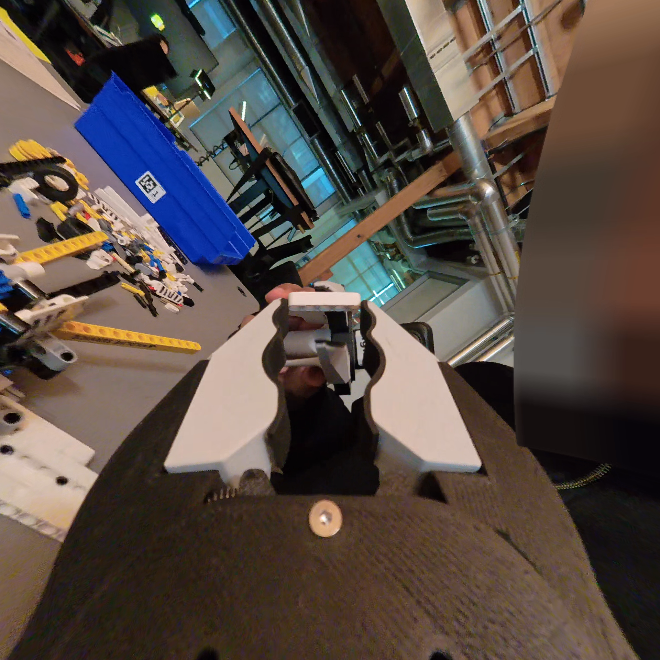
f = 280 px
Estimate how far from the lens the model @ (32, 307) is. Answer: 0.109 meters
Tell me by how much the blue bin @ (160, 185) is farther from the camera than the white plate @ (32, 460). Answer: 0.342 meters
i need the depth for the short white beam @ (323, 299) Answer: 0.146 meters
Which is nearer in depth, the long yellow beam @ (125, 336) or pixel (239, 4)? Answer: The long yellow beam @ (125, 336)
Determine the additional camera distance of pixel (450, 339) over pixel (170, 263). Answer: 3.018 meters
